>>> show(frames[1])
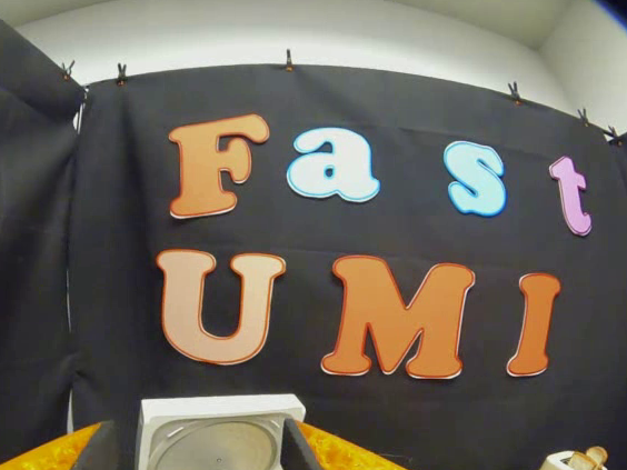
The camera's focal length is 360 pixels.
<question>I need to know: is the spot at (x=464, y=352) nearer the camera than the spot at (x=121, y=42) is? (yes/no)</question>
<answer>yes</answer>
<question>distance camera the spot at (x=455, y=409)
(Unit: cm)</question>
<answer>approximately 76 cm</answer>
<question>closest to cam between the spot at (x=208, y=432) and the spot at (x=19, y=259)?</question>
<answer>the spot at (x=208, y=432)</answer>
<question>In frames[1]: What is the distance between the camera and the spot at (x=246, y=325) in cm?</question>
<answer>approximately 80 cm</answer>
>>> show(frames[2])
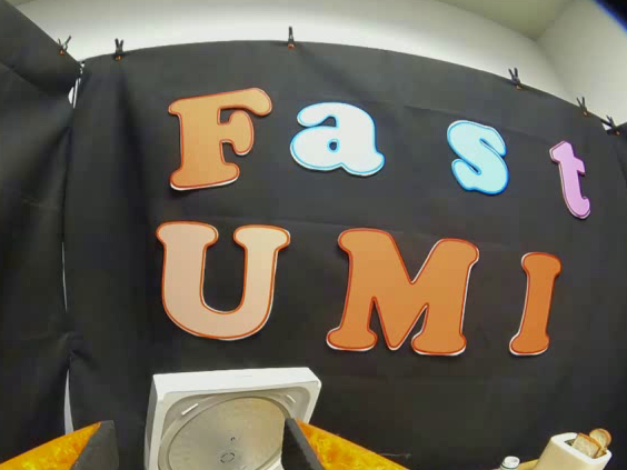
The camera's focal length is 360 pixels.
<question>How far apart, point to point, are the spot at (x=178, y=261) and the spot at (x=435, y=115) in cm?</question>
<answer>approximately 83 cm</answer>
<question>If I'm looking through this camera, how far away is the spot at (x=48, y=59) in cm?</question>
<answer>approximately 68 cm</answer>
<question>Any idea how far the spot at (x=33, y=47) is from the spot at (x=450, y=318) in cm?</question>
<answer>approximately 133 cm</answer>
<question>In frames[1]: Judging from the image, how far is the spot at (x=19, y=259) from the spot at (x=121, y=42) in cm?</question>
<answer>approximately 97 cm</answer>
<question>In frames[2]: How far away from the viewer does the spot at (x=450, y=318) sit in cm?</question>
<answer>approximately 81 cm</answer>
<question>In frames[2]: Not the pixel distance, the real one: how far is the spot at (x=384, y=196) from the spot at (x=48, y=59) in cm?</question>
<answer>approximately 100 cm</answer>
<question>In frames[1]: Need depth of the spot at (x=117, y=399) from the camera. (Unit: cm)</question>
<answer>approximately 74 cm</answer>
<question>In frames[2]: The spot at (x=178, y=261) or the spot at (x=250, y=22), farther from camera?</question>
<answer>the spot at (x=250, y=22)</answer>
